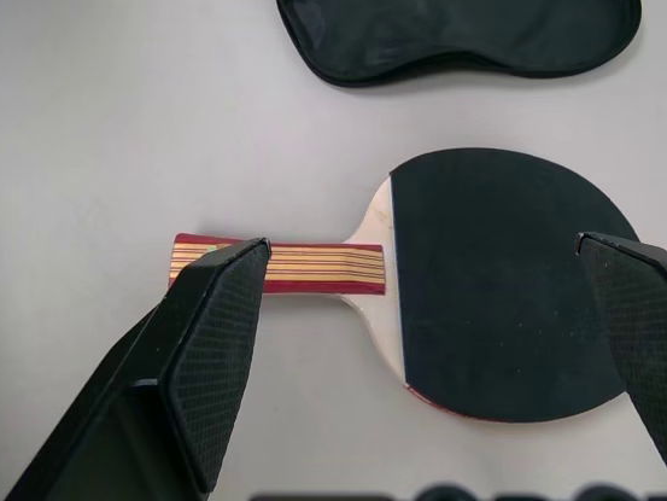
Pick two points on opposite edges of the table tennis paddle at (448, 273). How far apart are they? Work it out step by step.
Actual span ≈ 14.2 cm
Opposite edges: (437, 405), (459, 148)
Apparent span = √((459 − 437)² + (405 − 148)²) = 258 px
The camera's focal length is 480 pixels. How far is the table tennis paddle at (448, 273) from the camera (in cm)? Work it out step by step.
Distance from the camera = focal length × actual span ÷ apparent span = 480 × 14.2 ÷ 258 = 26.4 cm
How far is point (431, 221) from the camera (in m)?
0.26
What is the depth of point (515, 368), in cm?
22.9
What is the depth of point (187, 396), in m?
0.06
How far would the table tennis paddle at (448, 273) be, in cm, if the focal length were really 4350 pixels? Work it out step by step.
Distance from the camera = focal length × actual span ÷ apparent span = 4350 × 14.2 ÷ 258 = 239.4 cm
